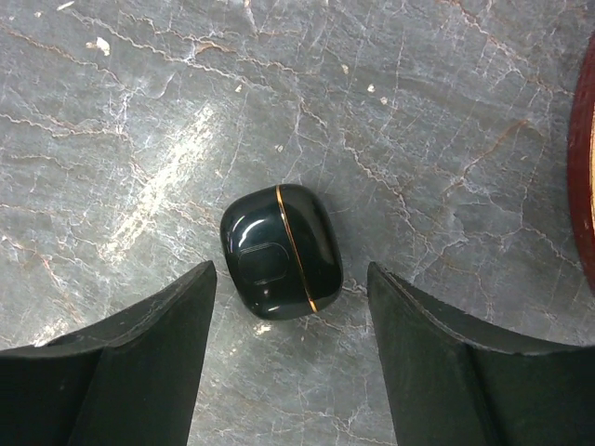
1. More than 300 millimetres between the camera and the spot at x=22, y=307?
No.
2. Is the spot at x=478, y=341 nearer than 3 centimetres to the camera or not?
No.
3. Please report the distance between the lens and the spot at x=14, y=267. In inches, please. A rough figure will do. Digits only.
7
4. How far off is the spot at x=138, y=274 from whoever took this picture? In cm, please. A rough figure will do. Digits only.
17
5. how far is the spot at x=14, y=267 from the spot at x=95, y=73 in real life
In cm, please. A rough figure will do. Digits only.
10
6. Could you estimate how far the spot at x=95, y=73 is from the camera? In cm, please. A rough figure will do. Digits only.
16
